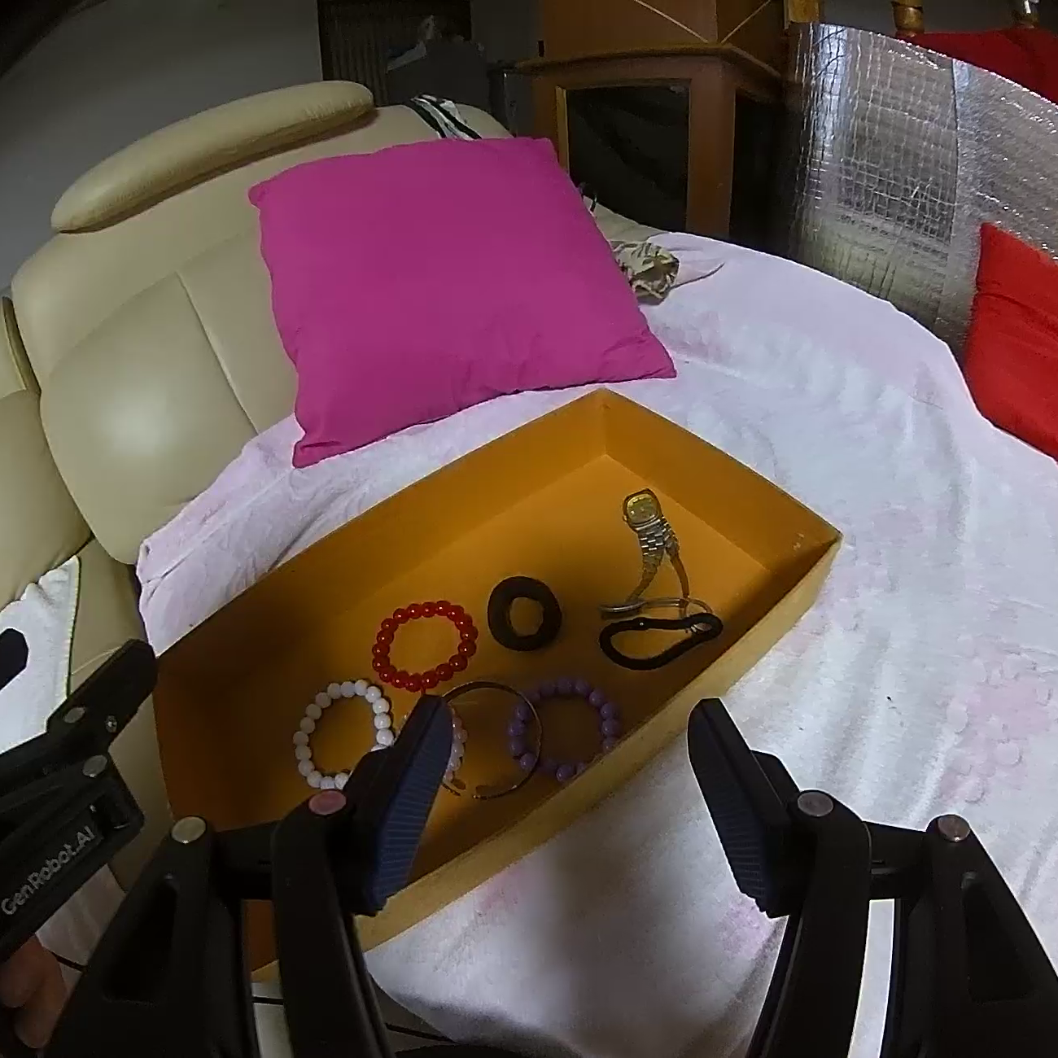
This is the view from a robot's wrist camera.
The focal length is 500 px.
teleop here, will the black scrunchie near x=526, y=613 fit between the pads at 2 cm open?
No.

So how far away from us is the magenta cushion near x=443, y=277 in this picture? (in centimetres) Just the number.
39.3

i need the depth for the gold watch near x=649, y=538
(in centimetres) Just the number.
31.5

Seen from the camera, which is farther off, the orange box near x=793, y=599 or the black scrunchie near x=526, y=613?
black scrunchie

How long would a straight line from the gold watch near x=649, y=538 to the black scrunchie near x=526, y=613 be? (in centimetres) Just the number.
9.2

